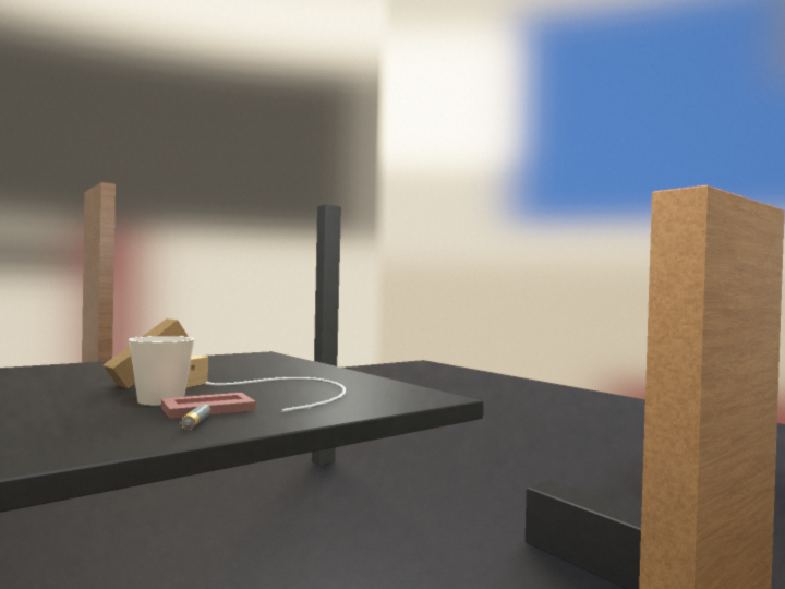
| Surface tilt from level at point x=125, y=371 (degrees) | 90 |
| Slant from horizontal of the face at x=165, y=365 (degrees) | 81 |
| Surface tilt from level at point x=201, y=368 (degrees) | 90 |
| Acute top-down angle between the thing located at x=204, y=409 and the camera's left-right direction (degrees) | 87 |
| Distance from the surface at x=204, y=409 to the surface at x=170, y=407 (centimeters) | 5 |
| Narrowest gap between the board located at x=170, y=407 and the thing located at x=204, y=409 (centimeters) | 1 |
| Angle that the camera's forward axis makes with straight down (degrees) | 89 |
